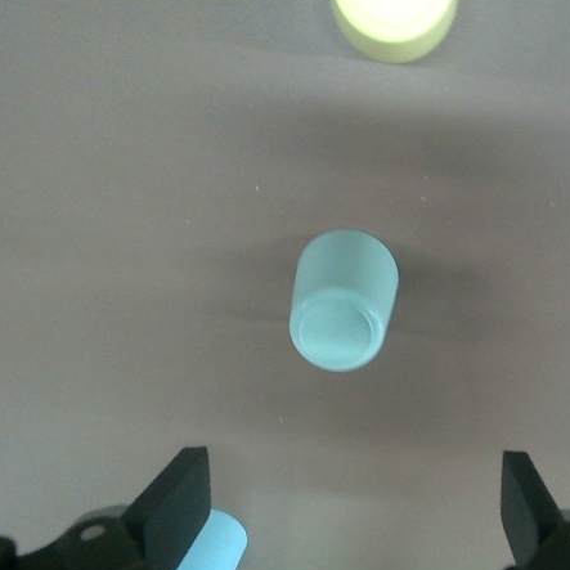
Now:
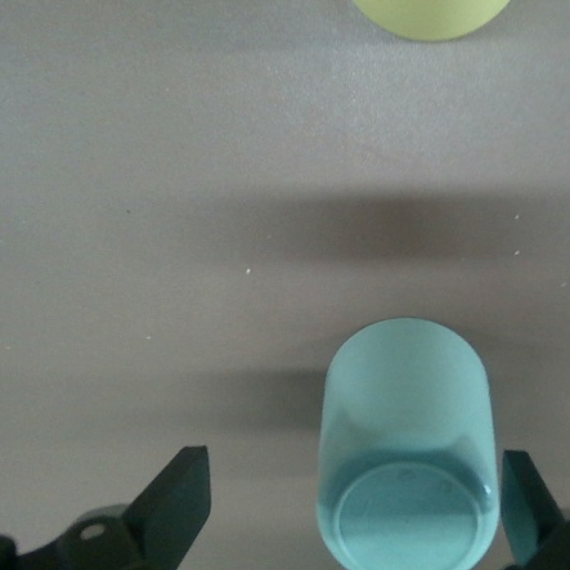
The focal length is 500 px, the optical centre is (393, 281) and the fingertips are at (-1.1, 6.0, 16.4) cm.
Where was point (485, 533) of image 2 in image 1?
[375, 342]
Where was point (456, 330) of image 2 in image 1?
[387, 245]
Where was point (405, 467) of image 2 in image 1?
[339, 305]
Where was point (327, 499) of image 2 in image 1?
[296, 316]
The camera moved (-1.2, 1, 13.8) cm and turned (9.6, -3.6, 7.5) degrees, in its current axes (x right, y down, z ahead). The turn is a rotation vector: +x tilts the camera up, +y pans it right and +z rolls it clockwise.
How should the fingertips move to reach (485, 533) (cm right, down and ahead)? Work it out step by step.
Same point in image 1: (375, 342)
Lens distortion: small
With the camera's turn undone = (375, 342) rotated by (-9.6, 3.6, -7.5) degrees = (420, 429)
Shift in y = 429 - 533 = -104 px
Pixels from centre = 429 - 281 = 148 px
Depth = (focal length × move down - pixels from centre × move ahead) / shift = (500 × 1 - 148 × 13.8) / (-104) = (500 - 2042.4) / (-104) = -1542.4 / (-104) = 14.8 cm
Right of the camera = (x - centre x) × depth / focal length = (485 - 393) × 14.8 / 500 = 2.7 cm
Down from the camera = (y - centre y) × depth / focal length = (533 - 281) × 14.8 / 500 = 7.5 cm
From the fingertips = (right, down, depth) - fingertips = (2.7, 7.5, 14.8) - (-1.1, 6.0, 16.4) = (3.8, 1.5, -1.6) cm
Would closing now pinch that exact spot? maybe
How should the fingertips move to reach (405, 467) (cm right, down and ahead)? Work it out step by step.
Same point in image 1: (339, 305)
Lens distortion: small
With the camera's turn undone = (339, 305) rotated by (-9.6, 3.6, -7.5) degrees = (379, 395)
Shift in y = 395 - 467 = -72 px
Pixels from centre = 395 - 281 = 114 px
Depth = (focal length × move down - pixels from centre × move ahead) / shift = (500 × 1 - 114 × 13.8) / (-72) = (500 - 1573.2) / (-72) = -1073.2 / (-72) = 14.9 cm
Right of the camera = (x - centre x) × depth / focal length = (405 - 393) × 14.9 / 500 = 0.4 cm
Down from the camera = (y - centre y) × depth / focal length = (467 - 281) × 14.9 / 500 = 5.5 cm
From the fingertips = (right, down, depth) - fingertips = (0.4, 5.5, 14.9) - (-1.1, 6.0, 16.4) = (1.5, -0.5, -1.5) cm
Would closing now pinch that exact spot? yes
